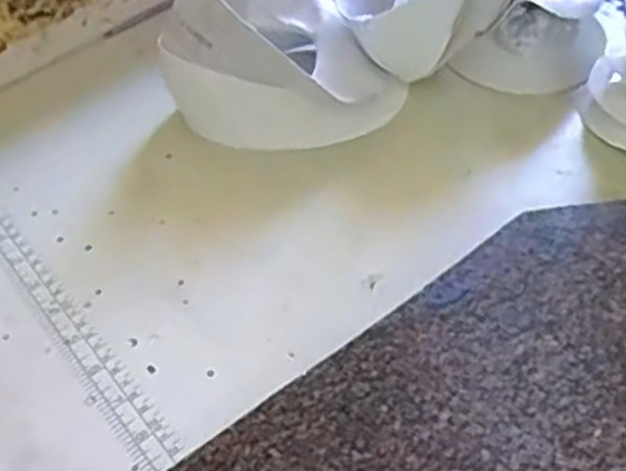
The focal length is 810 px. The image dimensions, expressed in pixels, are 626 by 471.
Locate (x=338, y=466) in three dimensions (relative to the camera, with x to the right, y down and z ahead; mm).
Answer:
(11, 99, 346)

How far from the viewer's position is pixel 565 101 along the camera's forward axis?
0.527m

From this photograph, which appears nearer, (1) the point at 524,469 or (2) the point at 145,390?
(1) the point at 524,469

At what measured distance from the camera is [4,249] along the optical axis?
48.5 centimetres

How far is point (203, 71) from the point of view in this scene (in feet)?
1.666

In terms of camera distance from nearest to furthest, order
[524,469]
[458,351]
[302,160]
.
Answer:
[524,469]
[458,351]
[302,160]

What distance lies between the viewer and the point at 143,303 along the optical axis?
44.2 centimetres

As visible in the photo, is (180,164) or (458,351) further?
(180,164)

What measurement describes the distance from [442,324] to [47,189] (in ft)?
0.922

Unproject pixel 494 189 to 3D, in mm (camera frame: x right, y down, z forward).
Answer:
(109, -28, 482)

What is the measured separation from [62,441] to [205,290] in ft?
0.354

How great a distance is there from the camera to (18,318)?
450 millimetres

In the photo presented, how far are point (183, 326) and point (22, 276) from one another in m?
0.109

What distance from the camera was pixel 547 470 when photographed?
333mm

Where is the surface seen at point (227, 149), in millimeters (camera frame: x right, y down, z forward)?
(-55, -55, 525)

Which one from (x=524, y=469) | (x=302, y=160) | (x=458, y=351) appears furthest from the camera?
(x=302, y=160)

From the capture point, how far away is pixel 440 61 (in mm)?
534

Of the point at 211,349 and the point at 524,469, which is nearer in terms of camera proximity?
the point at 524,469

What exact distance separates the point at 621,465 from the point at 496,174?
0.209m

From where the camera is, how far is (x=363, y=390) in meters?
0.370

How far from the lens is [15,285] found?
1.524 feet

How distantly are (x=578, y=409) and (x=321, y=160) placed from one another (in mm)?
232

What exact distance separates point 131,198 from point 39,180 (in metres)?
0.075
